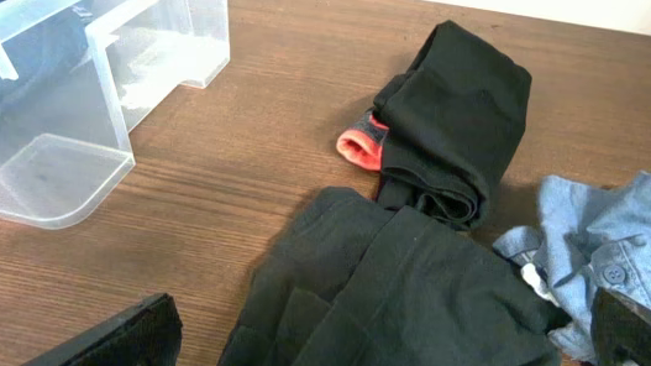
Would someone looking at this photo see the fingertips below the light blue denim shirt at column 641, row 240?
yes
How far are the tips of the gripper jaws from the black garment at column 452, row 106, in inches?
8.9
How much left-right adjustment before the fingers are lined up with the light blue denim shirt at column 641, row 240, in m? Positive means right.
0.139
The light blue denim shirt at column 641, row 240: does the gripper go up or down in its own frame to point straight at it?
down
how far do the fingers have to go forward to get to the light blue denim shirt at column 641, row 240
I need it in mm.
100
